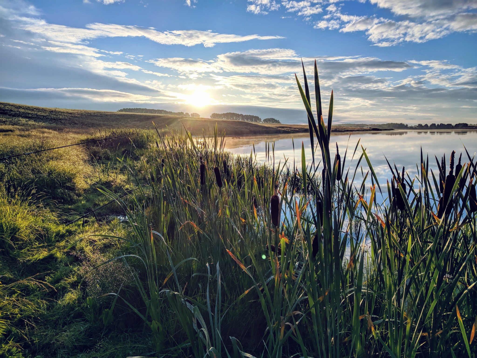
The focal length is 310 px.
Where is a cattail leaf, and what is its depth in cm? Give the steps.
Location: (307, 106)
Edges: (294, 73), (319, 140)
Size in the image = √((319 − 294)² + (140 − 73)²) = 72 px
Real size ≈ 27.3 cm
Distance = focal length × real size ÷ size in the image = 310 × 27.3 ÷ 72 = 117.5 cm
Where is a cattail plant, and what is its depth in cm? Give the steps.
Location: (449, 185)
Edges: (446, 214), (453, 150)
Size in the image = √((453 − 446)² + (214 − 150)²) = 64 px
Real size ≈ 35.2 cm
Distance = focal length × real size ÷ size in the image = 310 × 35.2 ÷ 64 = 170.5 cm
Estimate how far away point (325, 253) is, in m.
1.549
